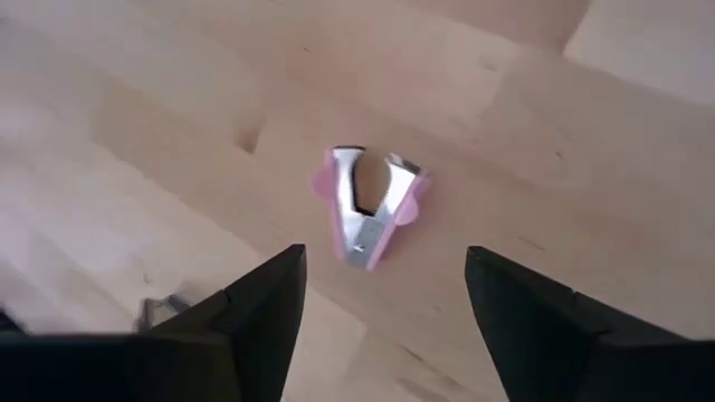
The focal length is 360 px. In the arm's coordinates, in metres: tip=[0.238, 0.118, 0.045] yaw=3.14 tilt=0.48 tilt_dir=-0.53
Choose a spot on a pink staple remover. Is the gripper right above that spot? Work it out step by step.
Pink staple remover: at (363, 229)
Spot straight below the gripper: (432, 225)
Offset right in the image: about -0.027 m
Offset up in the image: about -0.001 m
Image right, in the arm's axes = (cos(yaw), sin(yaw)) = (cos(3.14), sin(3.14)) = (-1.000, 0.002)
Image up, in the arm's axes = (-sin(yaw), cos(yaw)) = (-0.002, -1.000)
Move = offset right * image right + offset up * image up = -0.027 * (-1.000, 0.002) + (-0.001) * (-0.002, -1.000) = (0.027, 0.001) m
Goal = tip + move = (0.238, 0.118) + (0.027, 0.001) = (0.265, 0.119) m
Distance to move = sqrt(0.027^2 + 0.001^2) = 0.027 m
Lined up (within 0.02 m)? 0.027 >= 0.02, so no
